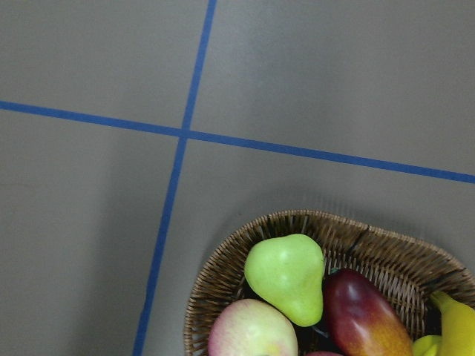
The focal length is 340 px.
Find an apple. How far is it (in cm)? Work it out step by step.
Location: (249, 329)
Edges: (211, 327), (292, 327)
Apparent size = 292 - 211 = 81 px
True size: about 7.4 cm
Distance from the camera = focal length * true size / apparent size = 340 * 7.4 / 81 = 31.1 cm
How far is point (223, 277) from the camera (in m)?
0.358
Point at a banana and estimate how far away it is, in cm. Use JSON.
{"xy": [454, 326], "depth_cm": 30.5}
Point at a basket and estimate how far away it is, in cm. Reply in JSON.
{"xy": [245, 245], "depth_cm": 35.8}
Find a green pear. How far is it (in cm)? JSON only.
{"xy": [289, 277], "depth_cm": 30.8}
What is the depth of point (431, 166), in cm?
40.6
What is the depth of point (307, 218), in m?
0.355
